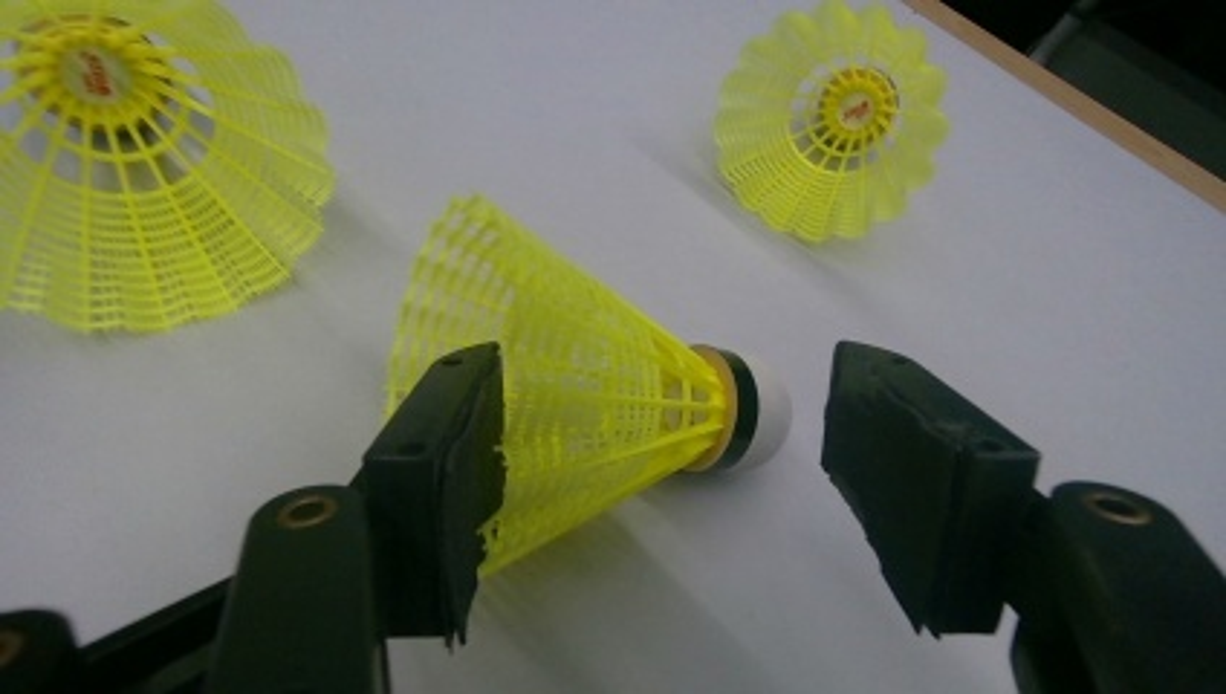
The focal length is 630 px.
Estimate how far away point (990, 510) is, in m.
0.067
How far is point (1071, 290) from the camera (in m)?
0.224
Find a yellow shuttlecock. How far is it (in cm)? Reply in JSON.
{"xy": [831, 125], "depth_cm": 22.3}
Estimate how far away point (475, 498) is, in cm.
7.5
